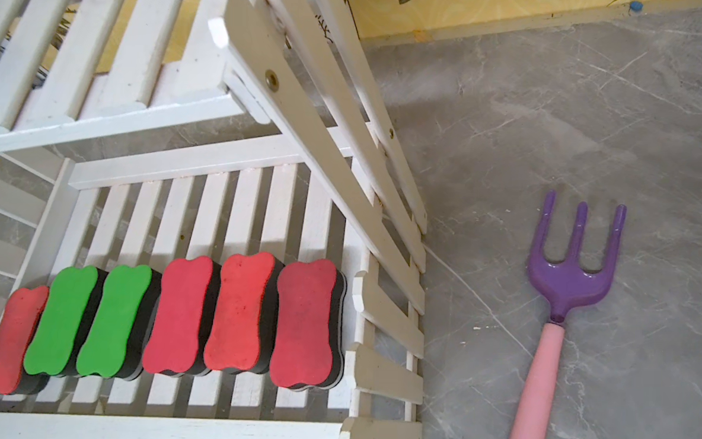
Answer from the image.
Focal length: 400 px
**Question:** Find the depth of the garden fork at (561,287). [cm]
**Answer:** approx. 32 cm

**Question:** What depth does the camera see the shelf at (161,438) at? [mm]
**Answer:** approx. 250 mm

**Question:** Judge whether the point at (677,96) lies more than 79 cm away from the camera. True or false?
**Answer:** false

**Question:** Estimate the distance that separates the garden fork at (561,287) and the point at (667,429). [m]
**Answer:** approx. 0.12 m

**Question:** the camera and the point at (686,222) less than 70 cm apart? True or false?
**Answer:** true

